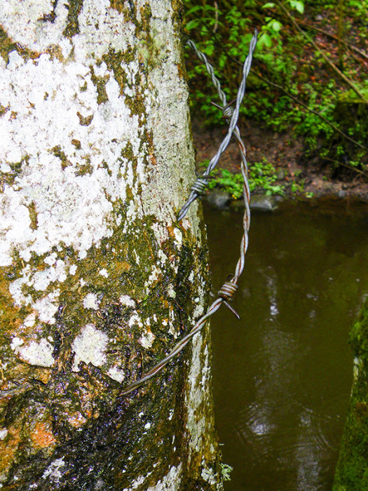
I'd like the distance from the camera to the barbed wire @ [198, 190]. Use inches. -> 14.4 in
